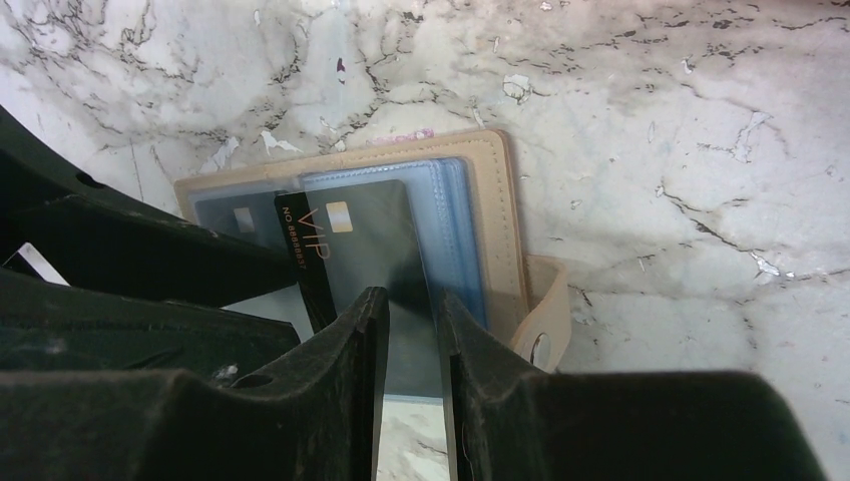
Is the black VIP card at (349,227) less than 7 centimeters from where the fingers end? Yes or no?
Yes.

